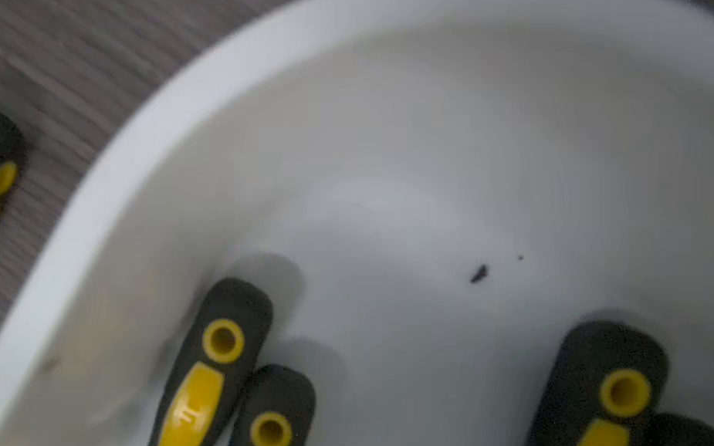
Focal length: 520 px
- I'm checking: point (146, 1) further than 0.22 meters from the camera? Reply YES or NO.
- NO
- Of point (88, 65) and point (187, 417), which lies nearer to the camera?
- Point (187, 417)
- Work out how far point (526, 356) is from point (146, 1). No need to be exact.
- Roughly 0.11 meters
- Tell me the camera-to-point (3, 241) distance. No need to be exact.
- Roughly 0.11 meters
